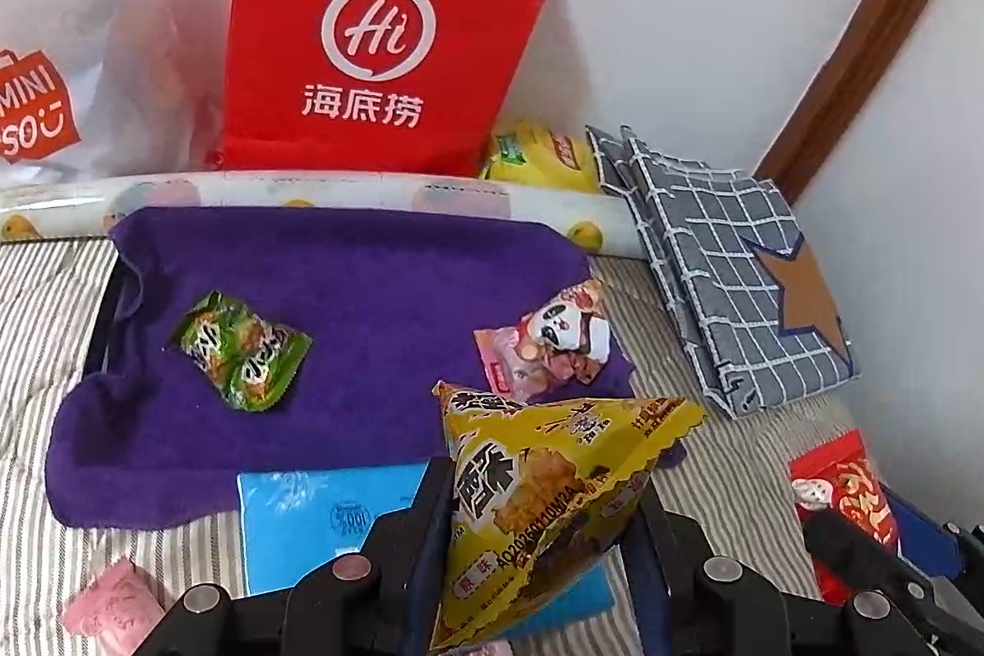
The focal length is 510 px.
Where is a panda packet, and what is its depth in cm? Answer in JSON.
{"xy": [561, 342], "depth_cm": 29.7}
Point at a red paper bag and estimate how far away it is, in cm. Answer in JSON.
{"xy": [387, 2], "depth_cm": 28.8}
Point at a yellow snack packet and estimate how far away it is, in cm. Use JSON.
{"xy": [548, 479], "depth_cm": 8.5}
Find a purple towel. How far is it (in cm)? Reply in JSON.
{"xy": [392, 293], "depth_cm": 34.8}
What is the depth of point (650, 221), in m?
0.465
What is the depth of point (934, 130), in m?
0.442
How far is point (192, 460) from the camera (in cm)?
22.0
